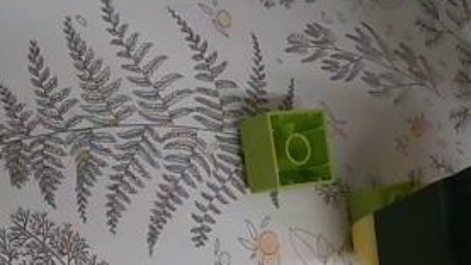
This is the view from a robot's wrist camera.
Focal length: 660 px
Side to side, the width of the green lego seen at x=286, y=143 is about 3.7 cm.
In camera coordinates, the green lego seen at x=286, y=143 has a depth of 27.3 cm.
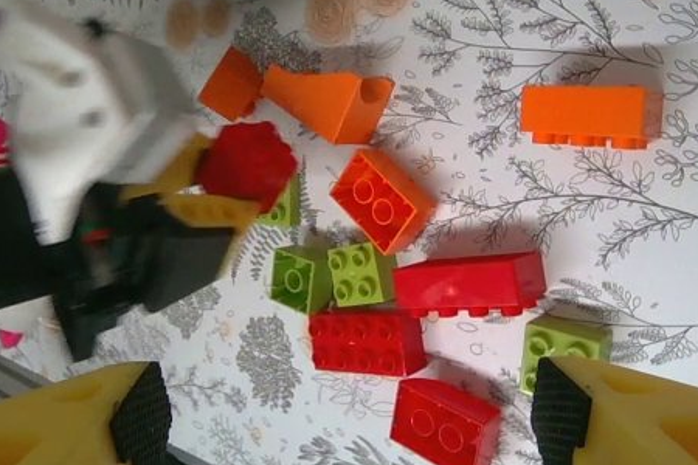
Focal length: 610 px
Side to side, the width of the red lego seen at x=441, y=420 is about 3.6 cm.
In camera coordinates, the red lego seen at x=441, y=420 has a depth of 28.8 cm.
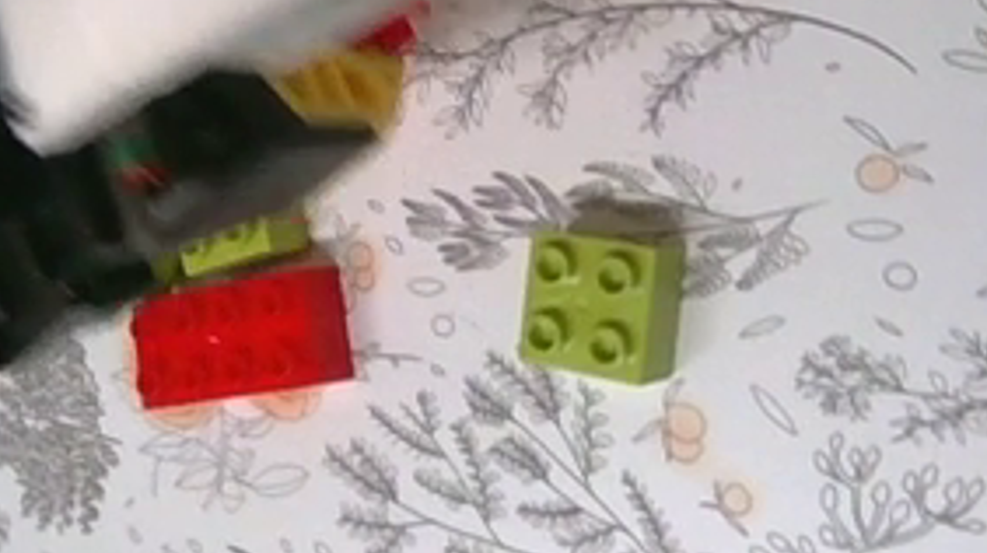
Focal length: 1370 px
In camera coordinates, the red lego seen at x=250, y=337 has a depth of 37.3 cm.
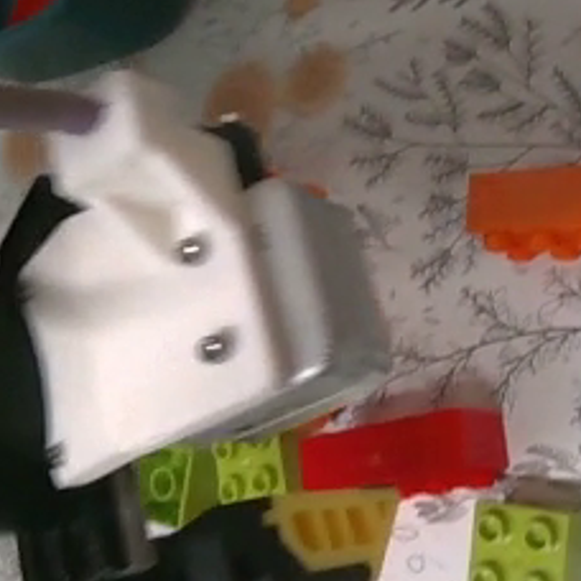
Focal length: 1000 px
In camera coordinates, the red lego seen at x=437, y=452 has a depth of 31.1 cm.
